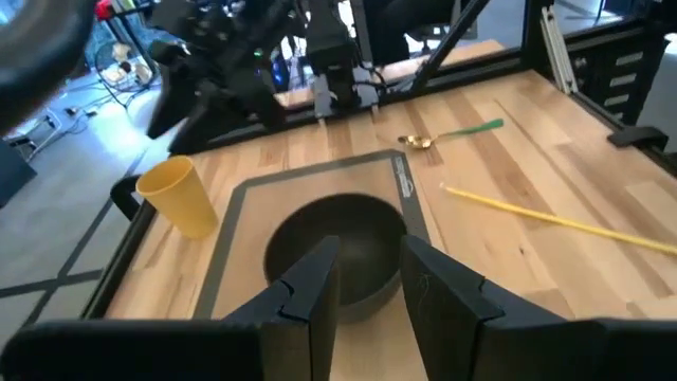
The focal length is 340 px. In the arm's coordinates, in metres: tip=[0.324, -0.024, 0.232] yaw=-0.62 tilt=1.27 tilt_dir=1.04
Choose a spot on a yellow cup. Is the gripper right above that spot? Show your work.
Yellow cup: at (170, 185)
Going straight down, the gripper lands: below the image
Gap right in the image ≈ -0.279 m
Gap up in the image ≈ 0.290 m
Image right, in the arm's axes = (cos(yaw), sin(yaw)) = (cos(-0.62), sin(-0.62)) = (0.814, -0.581)
Image up, in the arm's axes = (-sin(yaw), cos(yaw)) = (0.581, 0.814)
Move = gap right × image right + gap up × image up = -0.279 × (0.814, -0.581) + 0.290 × (0.581, 0.814) = (-0.059, 0.398) m
New position = tip + move = (0.324, -0.024) + (-0.059, 0.398) = (0.265, 0.374) m
Length of the move = √((-0.059)² + 0.398²) = 0.402 m
Lined up (within 0.02 m)? 0.402 ≥ 0.02, so no
